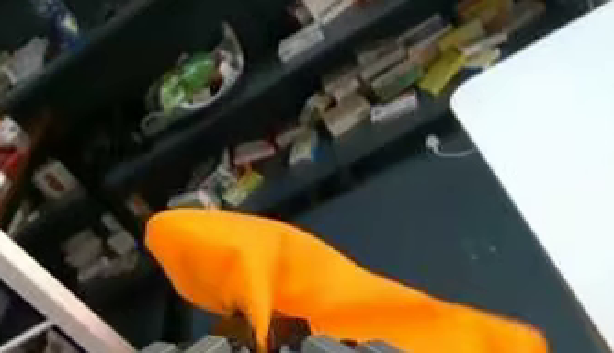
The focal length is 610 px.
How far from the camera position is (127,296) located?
2044mm

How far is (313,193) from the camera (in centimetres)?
197.7

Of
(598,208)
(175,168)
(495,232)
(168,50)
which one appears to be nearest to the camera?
(598,208)

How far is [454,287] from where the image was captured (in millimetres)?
1484

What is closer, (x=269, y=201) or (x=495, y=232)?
(x=495, y=232)

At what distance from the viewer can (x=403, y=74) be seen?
1.865 meters

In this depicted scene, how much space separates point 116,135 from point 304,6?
0.688 metres

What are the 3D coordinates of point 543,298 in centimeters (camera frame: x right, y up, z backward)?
(49.3, -26.0, -135.8)

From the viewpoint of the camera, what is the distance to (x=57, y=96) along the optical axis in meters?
1.849

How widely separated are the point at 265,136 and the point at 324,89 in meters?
0.269

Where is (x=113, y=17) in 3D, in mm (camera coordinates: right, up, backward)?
(-517, 422, -1563)

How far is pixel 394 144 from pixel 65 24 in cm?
103.6

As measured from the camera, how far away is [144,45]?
1.804 meters

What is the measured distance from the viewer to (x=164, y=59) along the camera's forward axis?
1.841 meters

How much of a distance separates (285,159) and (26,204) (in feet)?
2.975

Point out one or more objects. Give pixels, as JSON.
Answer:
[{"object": "orange cloth", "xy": [372, 320]}]

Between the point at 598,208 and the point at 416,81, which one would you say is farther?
the point at 416,81

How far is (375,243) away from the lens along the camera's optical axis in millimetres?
1702
